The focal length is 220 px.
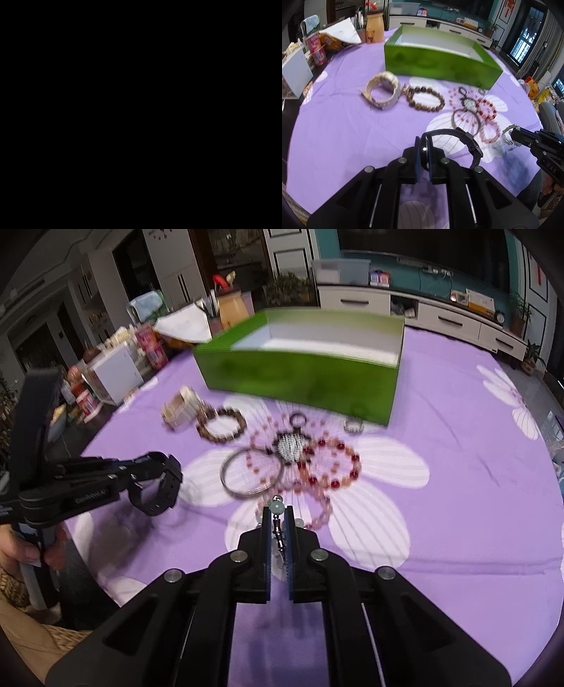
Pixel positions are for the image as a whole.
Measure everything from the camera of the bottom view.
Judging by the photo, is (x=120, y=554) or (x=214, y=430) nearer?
(x=120, y=554)

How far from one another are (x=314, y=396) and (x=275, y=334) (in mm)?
263

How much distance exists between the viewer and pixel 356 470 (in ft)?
0.612

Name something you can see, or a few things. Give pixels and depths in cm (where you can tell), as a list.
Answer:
- plain metal bangle [252, 474]
- small ring [353, 425]
- sparkling oval pendant [290, 446]: 22.3 cm
- pale green bead bracelet [276, 509]

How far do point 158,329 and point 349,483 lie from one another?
502 millimetres

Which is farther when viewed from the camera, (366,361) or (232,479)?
(232,479)

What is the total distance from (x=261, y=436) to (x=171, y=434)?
0.136 metres

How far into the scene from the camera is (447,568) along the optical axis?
115 millimetres

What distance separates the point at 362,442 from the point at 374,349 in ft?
0.764

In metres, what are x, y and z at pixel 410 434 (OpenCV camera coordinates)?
(0.143, -0.026, 0.203)

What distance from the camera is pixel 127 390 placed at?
1.373ft

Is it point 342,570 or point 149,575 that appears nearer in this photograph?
point 342,570

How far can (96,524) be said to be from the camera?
0.197 meters

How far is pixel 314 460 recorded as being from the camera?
0.674 feet

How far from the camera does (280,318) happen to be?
37.2 centimetres

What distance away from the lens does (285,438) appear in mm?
230

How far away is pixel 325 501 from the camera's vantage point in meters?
0.177

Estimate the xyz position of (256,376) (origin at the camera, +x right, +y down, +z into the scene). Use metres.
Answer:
(-0.027, -0.102, 0.256)
